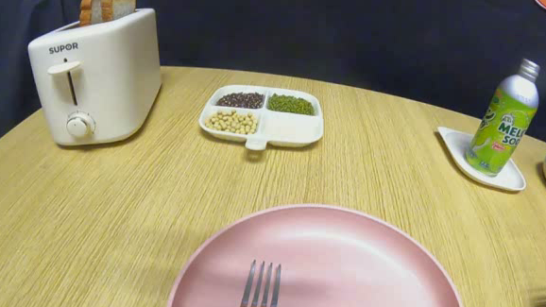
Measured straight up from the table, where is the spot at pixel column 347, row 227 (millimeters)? 16 millimetres
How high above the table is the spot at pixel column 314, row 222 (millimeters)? 16 millimetres
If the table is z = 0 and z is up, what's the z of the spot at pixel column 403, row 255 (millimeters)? 17 millimetres
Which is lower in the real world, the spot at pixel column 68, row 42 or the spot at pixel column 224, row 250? the spot at pixel column 224, row 250
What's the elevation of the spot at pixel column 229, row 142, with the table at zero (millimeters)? 0 millimetres
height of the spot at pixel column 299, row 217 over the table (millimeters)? 20 millimetres
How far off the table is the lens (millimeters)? 205 millimetres
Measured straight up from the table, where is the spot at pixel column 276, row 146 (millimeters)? 0 millimetres
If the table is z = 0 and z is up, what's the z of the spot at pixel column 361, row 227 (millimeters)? 19 millimetres
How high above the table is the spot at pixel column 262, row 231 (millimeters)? 16 millimetres
